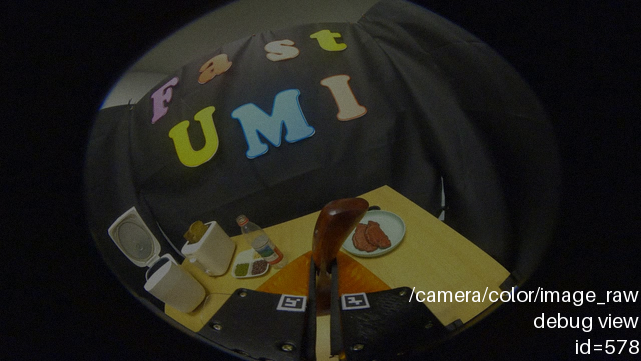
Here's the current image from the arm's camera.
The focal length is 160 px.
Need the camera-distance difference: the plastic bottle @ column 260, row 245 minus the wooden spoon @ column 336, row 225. ~30.1 centimetres
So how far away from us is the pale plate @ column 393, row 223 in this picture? ~45.4 centimetres
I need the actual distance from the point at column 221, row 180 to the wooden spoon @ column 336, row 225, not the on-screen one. ~83.3 centimetres
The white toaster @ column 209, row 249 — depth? ~42.9 centimetres
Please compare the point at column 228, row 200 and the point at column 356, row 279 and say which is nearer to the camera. The point at column 356, row 279
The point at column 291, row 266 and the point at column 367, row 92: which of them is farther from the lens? The point at column 367, row 92
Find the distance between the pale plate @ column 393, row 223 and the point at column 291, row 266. ~42.9 centimetres
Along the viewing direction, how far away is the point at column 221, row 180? ~73.2 centimetres
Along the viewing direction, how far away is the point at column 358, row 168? ~81.0 centimetres
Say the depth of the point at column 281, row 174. ~78.1 centimetres
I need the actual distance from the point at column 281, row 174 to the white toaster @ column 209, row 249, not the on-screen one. ~51.3 centimetres
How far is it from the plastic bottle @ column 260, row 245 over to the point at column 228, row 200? ~51.2 centimetres
